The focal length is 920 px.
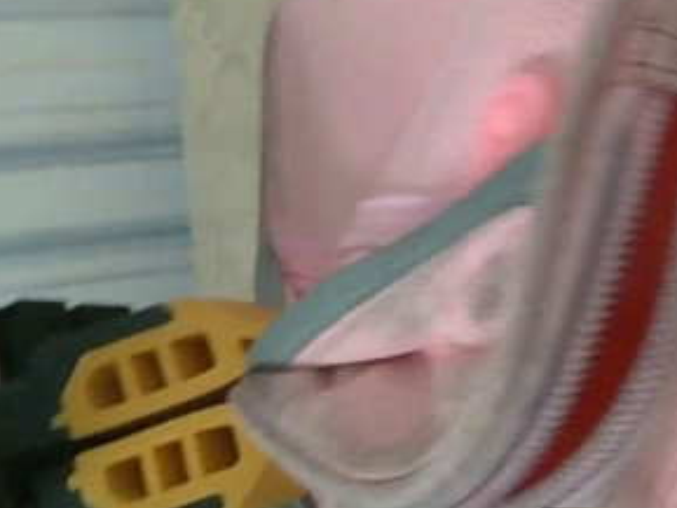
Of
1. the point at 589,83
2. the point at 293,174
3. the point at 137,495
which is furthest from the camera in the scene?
the point at 293,174

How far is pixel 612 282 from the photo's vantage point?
0.120m

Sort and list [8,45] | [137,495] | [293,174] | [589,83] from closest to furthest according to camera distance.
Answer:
[589,83] → [137,495] → [293,174] → [8,45]

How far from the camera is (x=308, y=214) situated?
0.285 m

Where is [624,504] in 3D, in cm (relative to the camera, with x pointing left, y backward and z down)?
(-4.1, -13.5, 3.6)

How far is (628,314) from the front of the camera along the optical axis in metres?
0.122

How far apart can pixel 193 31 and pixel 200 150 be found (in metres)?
0.086

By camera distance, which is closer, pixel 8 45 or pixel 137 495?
pixel 137 495

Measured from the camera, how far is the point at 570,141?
0.118 m

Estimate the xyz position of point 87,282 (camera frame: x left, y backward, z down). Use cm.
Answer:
(20.2, -72.9, 2.2)

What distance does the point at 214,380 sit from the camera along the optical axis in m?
0.214

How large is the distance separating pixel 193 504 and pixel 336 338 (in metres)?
0.062

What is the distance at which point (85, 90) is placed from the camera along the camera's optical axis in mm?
712

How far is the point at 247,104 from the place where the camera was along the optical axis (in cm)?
58.1

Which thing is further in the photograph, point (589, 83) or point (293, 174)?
point (293, 174)

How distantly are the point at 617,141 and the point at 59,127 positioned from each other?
64.7cm

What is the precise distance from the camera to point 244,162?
594mm

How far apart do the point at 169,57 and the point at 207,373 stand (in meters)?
0.567

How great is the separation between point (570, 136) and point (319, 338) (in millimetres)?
78

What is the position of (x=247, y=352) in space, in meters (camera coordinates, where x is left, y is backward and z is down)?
(0.022, -0.215, 0.023)

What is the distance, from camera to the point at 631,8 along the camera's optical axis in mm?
118

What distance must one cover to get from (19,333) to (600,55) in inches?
7.35
